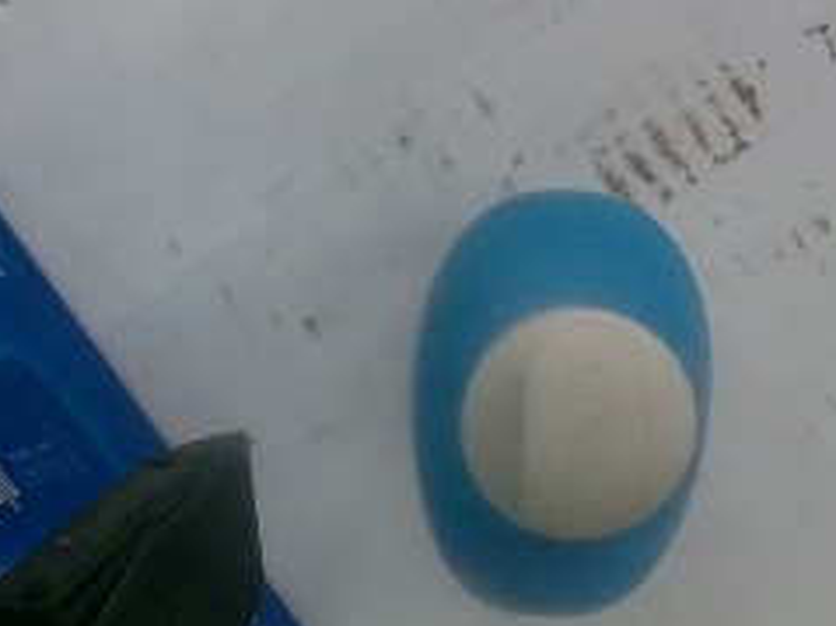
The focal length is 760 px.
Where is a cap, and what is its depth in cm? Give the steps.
Location: (575, 421)
Edges: (463, 424), (694, 424)
Apparent size = 694 − 463 = 231 px
True size ≈ 3.2 cm
Depth = focal length × true size ÷ apparent size = 760 × 3.2 ÷ 231 = 10.5 cm
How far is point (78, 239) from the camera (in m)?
0.28
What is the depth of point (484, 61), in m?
0.27
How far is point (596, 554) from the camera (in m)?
0.13
